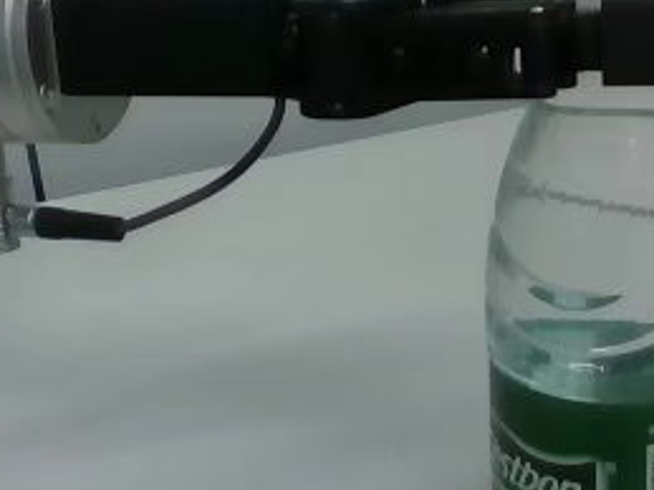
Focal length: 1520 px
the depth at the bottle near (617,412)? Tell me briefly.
12.9 in.
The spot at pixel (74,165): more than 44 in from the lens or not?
No
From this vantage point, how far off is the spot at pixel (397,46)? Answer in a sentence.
The camera is 12.4 in from the spot at pixel (397,46).
